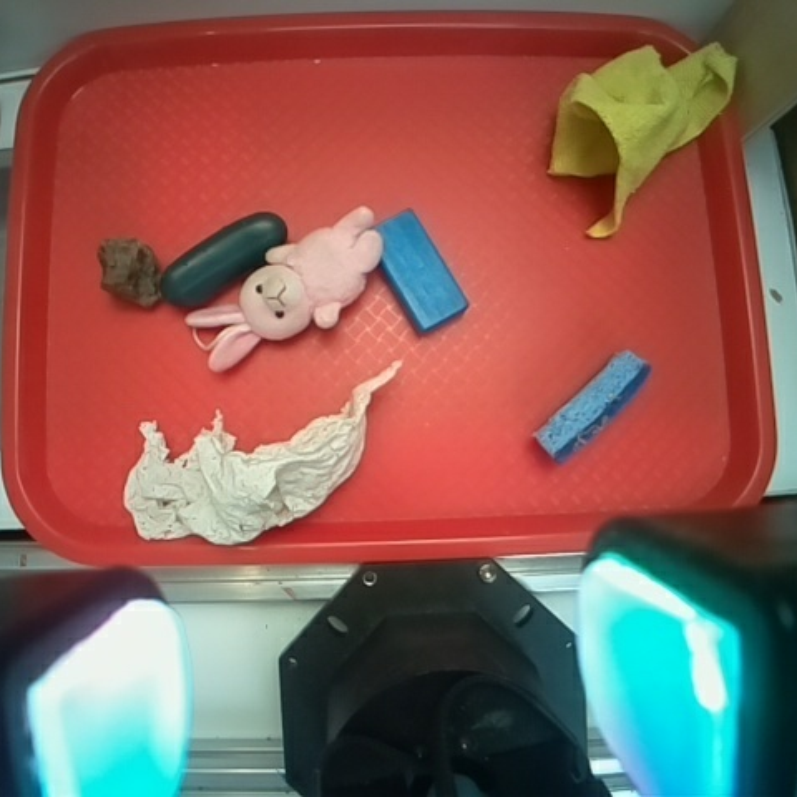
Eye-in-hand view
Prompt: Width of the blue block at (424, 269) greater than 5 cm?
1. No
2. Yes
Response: 1

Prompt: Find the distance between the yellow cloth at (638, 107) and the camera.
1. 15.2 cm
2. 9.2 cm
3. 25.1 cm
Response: 3

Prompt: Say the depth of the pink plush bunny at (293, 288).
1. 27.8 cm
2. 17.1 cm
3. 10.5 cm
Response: 1

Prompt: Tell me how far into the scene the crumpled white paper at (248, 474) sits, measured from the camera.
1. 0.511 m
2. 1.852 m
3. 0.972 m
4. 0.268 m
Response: 4

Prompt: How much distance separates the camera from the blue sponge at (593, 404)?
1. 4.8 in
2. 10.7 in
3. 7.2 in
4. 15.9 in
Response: 2

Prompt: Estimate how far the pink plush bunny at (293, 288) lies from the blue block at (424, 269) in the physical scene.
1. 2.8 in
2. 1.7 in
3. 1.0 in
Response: 1

